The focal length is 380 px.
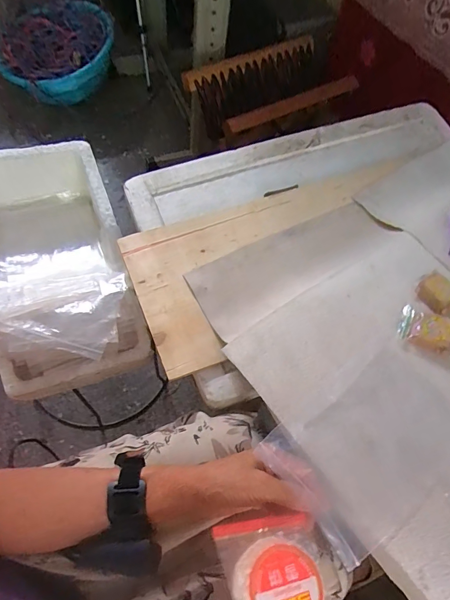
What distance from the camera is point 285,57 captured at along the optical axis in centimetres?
94.0

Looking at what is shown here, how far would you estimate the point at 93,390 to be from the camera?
2.714ft

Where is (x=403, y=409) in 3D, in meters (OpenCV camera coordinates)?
(0.192, 0.121, 0.395)

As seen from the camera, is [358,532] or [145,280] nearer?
[358,532]

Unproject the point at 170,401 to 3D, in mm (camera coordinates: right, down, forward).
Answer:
(-128, 242, 843)

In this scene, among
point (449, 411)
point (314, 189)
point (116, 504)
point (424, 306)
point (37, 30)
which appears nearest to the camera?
point (116, 504)

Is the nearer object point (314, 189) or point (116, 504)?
point (116, 504)

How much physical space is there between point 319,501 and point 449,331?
245mm

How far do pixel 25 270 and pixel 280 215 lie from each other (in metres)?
0.379

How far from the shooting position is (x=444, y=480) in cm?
35.4

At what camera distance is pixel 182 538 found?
1.167 ft

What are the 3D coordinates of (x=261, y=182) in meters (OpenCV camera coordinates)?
(0.054, -0.169, 0.599)

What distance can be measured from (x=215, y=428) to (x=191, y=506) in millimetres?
89

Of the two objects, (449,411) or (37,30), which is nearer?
(449,411)

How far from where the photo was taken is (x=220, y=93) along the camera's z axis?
902mm

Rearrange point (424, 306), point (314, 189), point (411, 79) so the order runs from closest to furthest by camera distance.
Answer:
1. point (424, 306)
2. point (314, 189)
3. point (411, 79)

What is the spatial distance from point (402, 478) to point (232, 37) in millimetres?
1269

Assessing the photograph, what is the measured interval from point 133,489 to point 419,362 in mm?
336

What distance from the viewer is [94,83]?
1190 mm

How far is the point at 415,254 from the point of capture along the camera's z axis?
50.7 cm

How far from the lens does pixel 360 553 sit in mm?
312

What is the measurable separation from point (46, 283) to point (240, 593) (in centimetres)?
44.1

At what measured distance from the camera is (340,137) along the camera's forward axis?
656 mm
